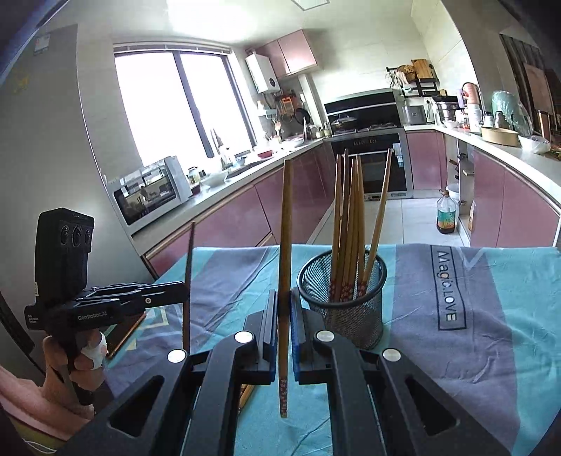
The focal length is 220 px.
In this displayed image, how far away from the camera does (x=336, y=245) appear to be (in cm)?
22.8

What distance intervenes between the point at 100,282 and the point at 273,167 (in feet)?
3.85

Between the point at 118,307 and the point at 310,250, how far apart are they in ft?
1.12

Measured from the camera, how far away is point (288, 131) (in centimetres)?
240.7

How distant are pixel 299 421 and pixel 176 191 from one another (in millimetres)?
985

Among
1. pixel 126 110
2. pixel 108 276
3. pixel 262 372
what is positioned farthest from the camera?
pixel 126 110

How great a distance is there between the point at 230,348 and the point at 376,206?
2.31m

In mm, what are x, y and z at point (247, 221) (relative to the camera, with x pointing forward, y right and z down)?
(1109, -182, -108)

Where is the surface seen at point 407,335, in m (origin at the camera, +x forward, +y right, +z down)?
(0.201, 0.145, 0.107)

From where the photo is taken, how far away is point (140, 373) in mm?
247

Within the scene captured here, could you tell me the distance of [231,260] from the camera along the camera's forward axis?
481 millimetres

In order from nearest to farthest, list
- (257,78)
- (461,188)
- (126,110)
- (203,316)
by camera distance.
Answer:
1. (203,316)
2. (126,110)
3. (461,188)
4. (257,78)

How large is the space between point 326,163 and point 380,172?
597 millimetres

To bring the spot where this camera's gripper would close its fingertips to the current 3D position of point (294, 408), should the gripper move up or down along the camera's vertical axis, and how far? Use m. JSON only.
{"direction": "down", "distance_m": 0.134}

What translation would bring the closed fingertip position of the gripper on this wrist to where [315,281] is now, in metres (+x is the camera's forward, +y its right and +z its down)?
(0.102, 0.035, 0.005)

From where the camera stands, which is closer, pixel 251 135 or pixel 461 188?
pixel 461 188

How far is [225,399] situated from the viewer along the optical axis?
0.05m

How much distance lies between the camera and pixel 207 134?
5.498 feet

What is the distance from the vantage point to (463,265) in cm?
24.0

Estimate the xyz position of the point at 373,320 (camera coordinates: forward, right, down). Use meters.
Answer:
(0.188, 0.090, 0.076)

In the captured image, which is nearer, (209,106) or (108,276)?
(108,276)

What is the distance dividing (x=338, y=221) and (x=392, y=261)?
151mm

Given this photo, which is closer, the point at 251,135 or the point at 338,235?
the point at 338,235

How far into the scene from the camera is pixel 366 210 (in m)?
2.10

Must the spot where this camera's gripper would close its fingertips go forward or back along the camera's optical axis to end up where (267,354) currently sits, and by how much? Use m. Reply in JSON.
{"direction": "back", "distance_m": 0.056}

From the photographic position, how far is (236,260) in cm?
47.3

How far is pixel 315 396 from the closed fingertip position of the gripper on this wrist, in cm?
13.7
